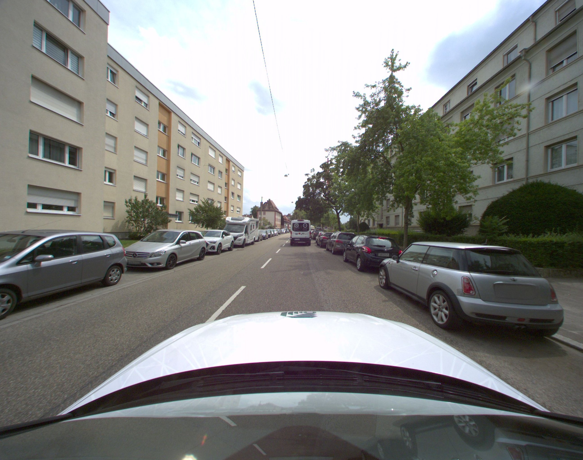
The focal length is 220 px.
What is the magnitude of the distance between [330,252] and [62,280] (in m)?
13.4

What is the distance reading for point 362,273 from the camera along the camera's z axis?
8129 millimetres

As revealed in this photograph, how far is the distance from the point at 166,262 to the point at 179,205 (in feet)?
71.7

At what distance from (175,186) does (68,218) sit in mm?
14752

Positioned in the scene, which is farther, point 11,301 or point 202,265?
point 202,265

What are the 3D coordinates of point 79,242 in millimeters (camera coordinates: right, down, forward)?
(-5854, 370, 5913)

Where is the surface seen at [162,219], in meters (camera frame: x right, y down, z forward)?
(-12.92, -0.87, 21.12)

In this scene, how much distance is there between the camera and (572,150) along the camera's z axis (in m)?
12.9

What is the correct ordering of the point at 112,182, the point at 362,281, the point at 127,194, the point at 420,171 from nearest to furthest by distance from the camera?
the point at 362,281 < the point at 420,171 < the point at 112,182 < the point at 127,194

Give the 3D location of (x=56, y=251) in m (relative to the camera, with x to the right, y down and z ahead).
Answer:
(-5.80, 0.55, 5.29)

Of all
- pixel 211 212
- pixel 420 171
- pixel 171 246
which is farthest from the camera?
pixel 211 212

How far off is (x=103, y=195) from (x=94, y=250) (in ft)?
39.0

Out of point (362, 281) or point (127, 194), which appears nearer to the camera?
point (362, 281)

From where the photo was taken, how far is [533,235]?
8947 millimetres

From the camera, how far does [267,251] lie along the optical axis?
53.0ft

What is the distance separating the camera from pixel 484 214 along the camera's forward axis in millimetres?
11178

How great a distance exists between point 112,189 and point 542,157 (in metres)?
31.5

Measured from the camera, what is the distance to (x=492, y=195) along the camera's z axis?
17.4 meters

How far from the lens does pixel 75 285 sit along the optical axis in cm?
505

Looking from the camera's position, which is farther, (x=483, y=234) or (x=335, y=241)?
(x=335, y=241)

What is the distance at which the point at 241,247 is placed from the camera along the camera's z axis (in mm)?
19420

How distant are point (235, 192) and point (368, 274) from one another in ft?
142

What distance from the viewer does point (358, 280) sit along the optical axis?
6697 millimetres
